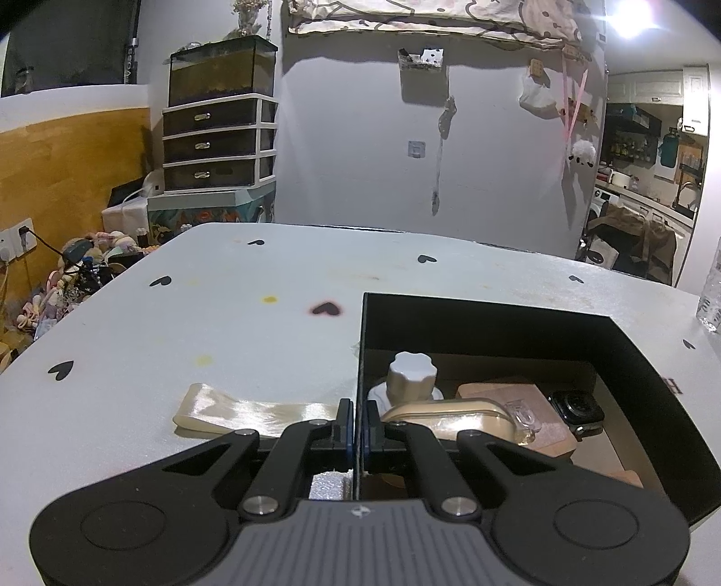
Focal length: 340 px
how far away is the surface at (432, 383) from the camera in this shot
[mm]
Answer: 203
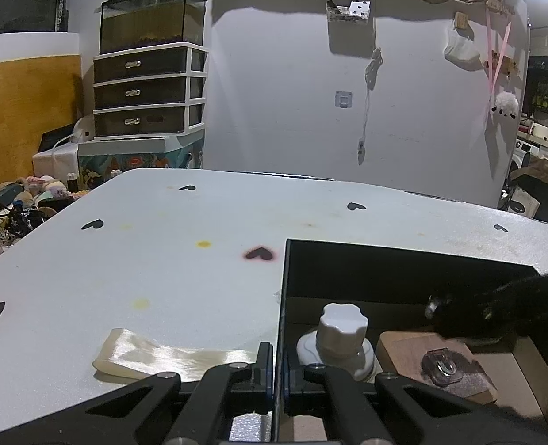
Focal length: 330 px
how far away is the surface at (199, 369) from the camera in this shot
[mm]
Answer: 185
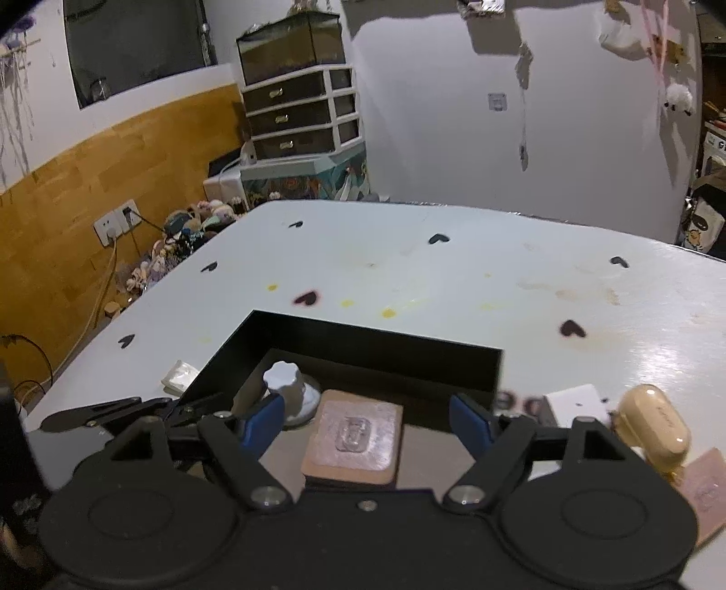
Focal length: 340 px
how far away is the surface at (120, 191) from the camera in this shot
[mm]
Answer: 818
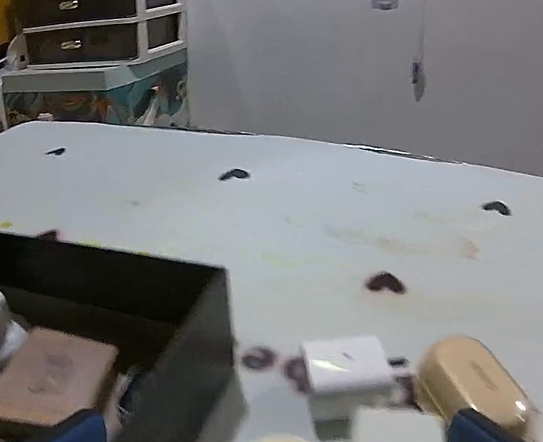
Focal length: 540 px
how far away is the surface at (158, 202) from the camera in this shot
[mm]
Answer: 496
